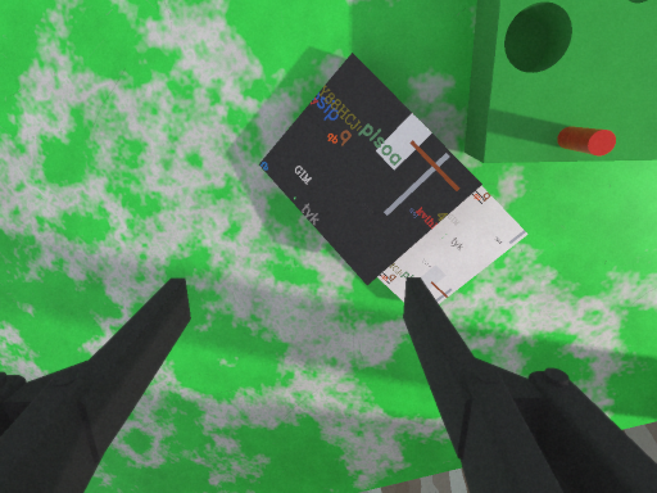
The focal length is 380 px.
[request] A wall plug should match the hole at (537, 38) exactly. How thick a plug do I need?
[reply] 0.04m
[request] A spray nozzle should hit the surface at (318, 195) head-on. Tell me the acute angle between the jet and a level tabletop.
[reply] 74 degrees
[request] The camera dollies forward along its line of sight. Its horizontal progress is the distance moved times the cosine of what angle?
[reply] 68 degrees
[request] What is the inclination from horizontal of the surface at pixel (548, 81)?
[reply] 0 degrees
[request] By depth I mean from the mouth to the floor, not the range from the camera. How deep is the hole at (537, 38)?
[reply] 0.04m
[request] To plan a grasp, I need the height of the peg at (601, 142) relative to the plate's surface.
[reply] 0.04m
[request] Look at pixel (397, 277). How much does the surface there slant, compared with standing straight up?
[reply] 90 degrees
